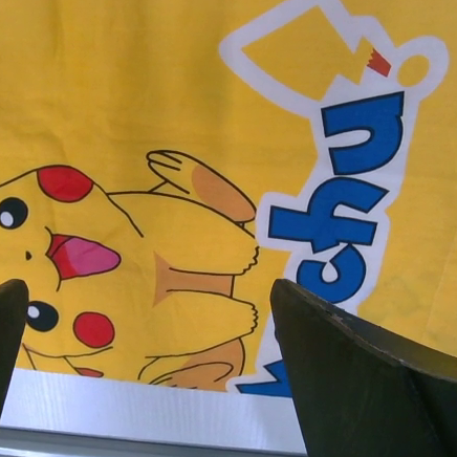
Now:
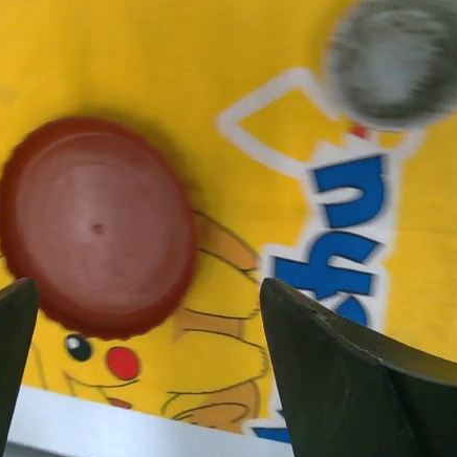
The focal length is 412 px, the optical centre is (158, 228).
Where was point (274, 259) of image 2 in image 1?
[272, 209]
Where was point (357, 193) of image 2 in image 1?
[369, 135]
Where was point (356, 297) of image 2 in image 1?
[356, 246]
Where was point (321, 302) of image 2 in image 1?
[319, 254]
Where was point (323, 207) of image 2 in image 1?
[331, 151]
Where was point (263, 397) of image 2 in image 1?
[250, 354]
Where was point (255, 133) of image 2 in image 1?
[263, 63]
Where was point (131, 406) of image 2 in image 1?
[102, 374]
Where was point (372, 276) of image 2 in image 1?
[374, 224]
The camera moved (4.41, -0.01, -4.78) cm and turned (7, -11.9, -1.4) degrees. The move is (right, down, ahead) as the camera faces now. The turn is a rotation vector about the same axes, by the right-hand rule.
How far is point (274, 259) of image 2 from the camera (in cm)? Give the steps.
Same point in image 1: (272, 209)
Lens distortion: small
Without the rotation = (272, 209) rotated by (-7, 11.9, 1.4) degrees = (372, 264)
Shift in x = 372 - 274 = 98 px
Pixels from centre = 372 - 158 = 214 px
Depth = (focal length * move right - pixels from centre * move ahead) / shift = (412 * 4.41 - 214 * (-4.78)) / 98 = (1816.92 - (-1022.92)) / 98 = 2839.84 / 98 = 29.0 cm
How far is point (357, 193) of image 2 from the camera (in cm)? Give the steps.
Same point in image 1: (369, 135)
Lens distortion: small
Without the rotation = (369, 135) rotated by (-7, 11.9, 1.4) degrees = (488, 184)
Shift in x = 488 - 357 = 131 px
Pixels from centre = 488 - 158 = 330 px
Depth = (focal length * move right - pixels from centre * move ahead) / shift = (412 * 4.41 - 330 * (-4.78)) / 131 = (1816.92 - (-1577.4)) / 131 = 3394.32 / 131 = 25.9 cm
